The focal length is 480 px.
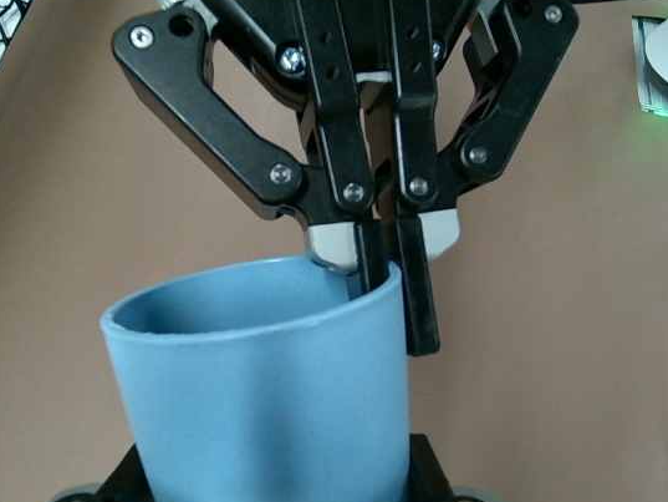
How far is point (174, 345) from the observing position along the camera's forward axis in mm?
91

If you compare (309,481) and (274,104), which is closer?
(309,481)

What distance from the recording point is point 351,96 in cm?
12.2

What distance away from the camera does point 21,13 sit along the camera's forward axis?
698 millimetres

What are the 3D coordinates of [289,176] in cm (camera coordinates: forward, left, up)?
(12.3, 1.1, 1.9)

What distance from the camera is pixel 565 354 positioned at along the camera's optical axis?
0.572 metres

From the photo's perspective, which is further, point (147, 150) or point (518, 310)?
point (147, 150)

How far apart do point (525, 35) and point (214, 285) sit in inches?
4.53

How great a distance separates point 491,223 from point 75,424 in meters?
0.547

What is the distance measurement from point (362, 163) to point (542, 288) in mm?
546

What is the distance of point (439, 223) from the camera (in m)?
0.131

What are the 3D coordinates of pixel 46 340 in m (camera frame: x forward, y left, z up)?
(0.526, 0.324, -0.101)

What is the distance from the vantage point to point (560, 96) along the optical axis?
73.3cm

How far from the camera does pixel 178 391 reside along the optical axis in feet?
0.309

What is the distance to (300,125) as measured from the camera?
0.137 m

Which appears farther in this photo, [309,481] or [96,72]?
[96,72]

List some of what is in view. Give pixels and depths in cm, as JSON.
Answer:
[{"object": "cup", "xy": [269, 424], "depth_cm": 9.5}]

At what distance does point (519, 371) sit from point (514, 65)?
491mm
